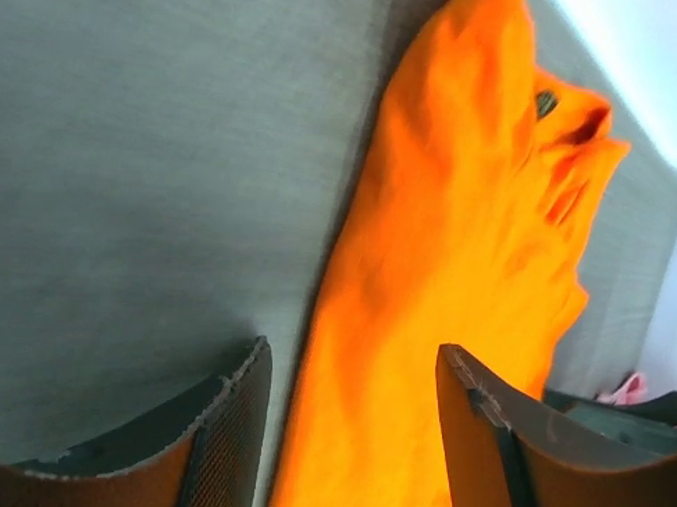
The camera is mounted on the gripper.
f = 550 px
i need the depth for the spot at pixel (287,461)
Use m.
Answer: ~0.169m
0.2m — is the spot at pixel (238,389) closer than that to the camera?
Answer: Yep
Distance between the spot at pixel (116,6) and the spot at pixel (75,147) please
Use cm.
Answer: ~2.7cm
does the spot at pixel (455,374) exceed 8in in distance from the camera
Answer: Nope
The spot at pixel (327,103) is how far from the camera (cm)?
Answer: ~15.0cm
